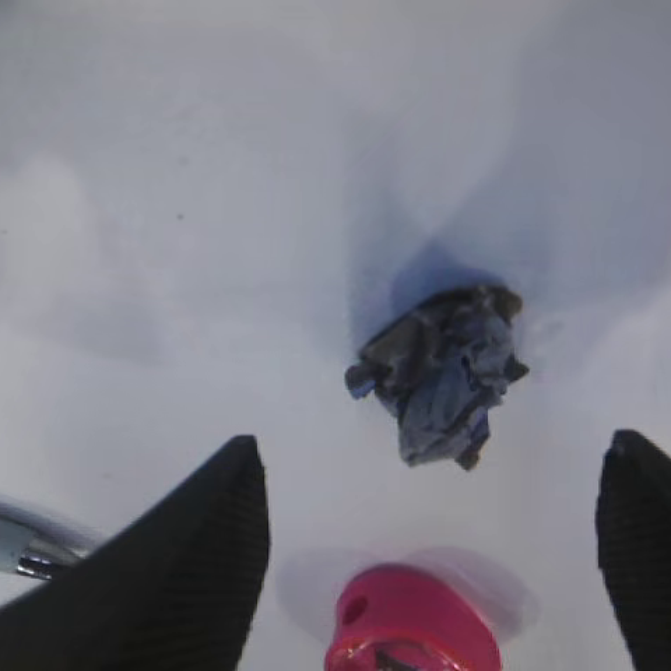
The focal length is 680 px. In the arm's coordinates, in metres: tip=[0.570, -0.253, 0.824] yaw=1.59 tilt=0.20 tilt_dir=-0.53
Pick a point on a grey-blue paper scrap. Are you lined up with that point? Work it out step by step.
Grey-blue paper scrap: at (442, 364)
Spot straight below the gripper: (430, 428)
Gap right in the picture ~ 0.001 m
Gap up in the picture ~ 0.009 m
Picture right, in the arm's axes = (cos(yaw), sin(yaw)) = (cos(1.59), sin(1.59)) = (-0.019, 1.000)
Picture up, in the arm's axes = (-sin(yaw), cos(yaw)) = (-1.000, -0.019)
Move = gap right * picture right + gap up * picture up = 0.001 * (-0.019, 1.000) + 0.009 * (-1.000, -0.019) = (-0.009, 0.001) m
Target = tip + move = (0.570, -0.253) + (-0.009, 0.001) = (0.561, -0.252) m
Length of the move = sqrt((-0.009)**2 + 0.001**2) = 0.009 m
Lined up (within 0.02 m)? 0.009 < 0.02, so yes
